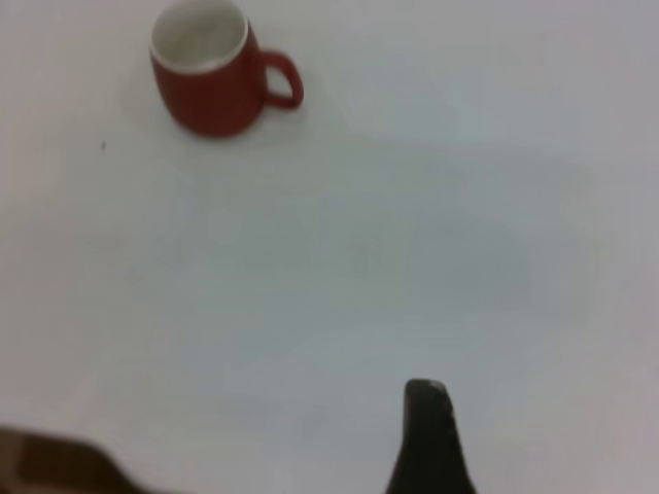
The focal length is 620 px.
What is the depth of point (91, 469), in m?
0.451
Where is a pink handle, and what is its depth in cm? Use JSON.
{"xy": [273, 59], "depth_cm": 53.3}
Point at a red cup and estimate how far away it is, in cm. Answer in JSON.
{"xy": [220, 67], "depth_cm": 48.5}
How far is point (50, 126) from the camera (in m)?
0.572
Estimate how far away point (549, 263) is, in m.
0.499
